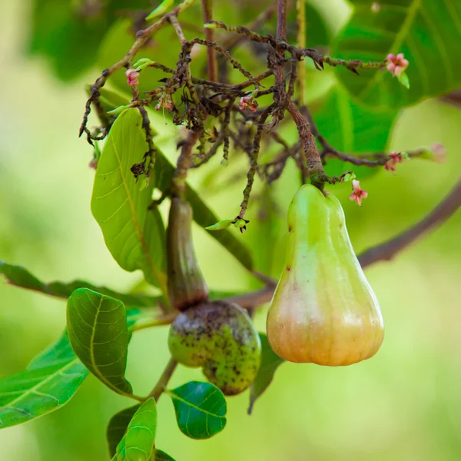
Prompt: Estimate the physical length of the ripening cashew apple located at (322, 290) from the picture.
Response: around 2.4 inches

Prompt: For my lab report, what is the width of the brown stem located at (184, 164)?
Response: around 0.2 inches

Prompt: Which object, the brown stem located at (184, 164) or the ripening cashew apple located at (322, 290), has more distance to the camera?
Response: the brown stem

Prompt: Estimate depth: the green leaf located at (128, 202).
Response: around 15.1 inches

